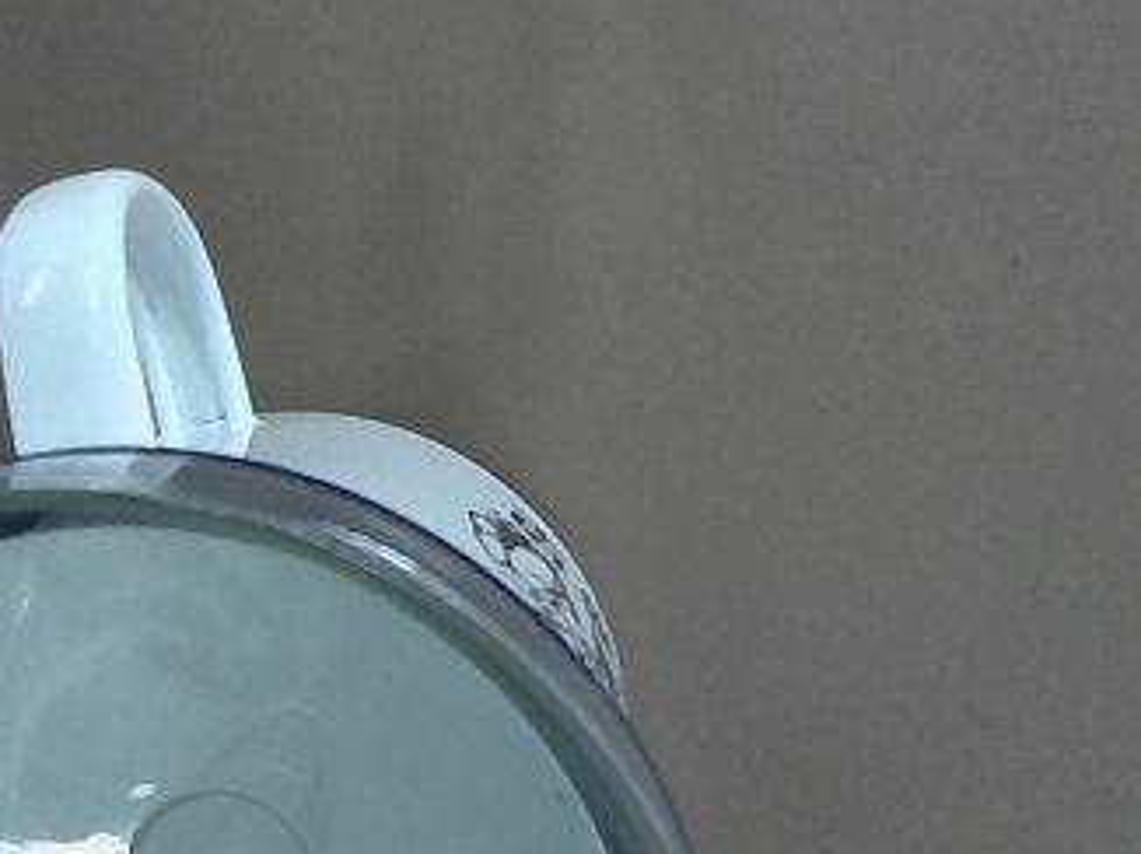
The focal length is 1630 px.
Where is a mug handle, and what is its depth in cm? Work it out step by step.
Pixel: (120, 355)
Endpoints: (95, 171), (136, 445)
Size in pixels = √((136 - 95)² + (445 - 171)²) = 277 px
True size ≈ 3.2 cm
Distance from the camera = focal length × true size / size in pixels = 1630 × 3.2 / 277 = 18.8 cm
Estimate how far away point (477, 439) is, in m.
0.250
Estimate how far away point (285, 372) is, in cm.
25.0
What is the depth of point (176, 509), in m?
0.173
